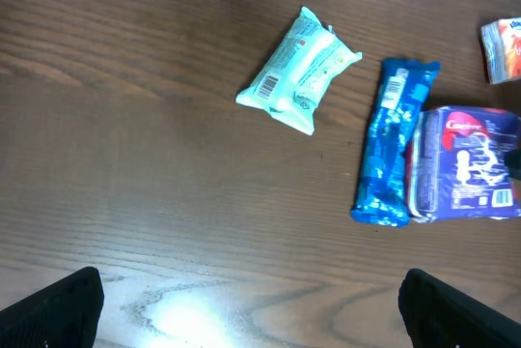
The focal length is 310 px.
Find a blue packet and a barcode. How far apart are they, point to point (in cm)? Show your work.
Blue packet: pixel (408, 75), depth: about 34.2 cm
Barcode: pixel (267, 87), depth: about 31.0 cm
Offset across the image: about 15.9 cm
Depth offset = 34.2 - 31.0 = 3.2 cm
Distance = sqrt(offset across the image^2 + depth offset^2) = sqrt(15.9^2 + 3.2^2) = 16.2 cm
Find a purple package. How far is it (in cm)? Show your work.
Position in the image: (460, 185)
Edge pixels: (464, 106), (464, 217)
Size in the image = 217 - 106 = 111 px
Physical size: about 11.7 cm
Distance from the camera = focal length * physical size / size in the image = 310 * 11.7 / 111 = 32.7 cm
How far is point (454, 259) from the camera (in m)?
0.391
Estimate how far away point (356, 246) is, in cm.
36.2
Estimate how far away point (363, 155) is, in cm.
36.5
